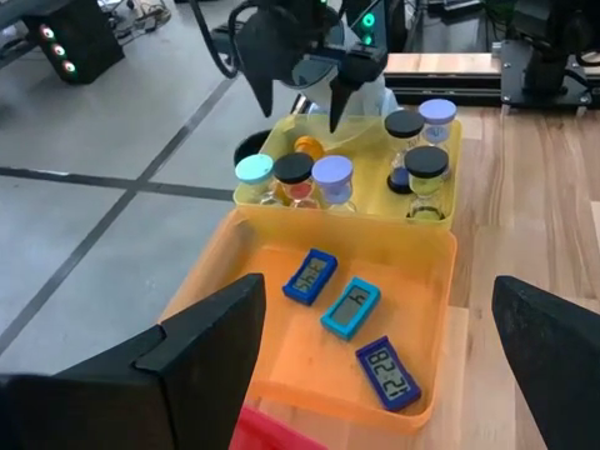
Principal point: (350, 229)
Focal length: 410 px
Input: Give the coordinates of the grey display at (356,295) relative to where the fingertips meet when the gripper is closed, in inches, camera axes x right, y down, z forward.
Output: (-0.1, 2.0, 12.4)
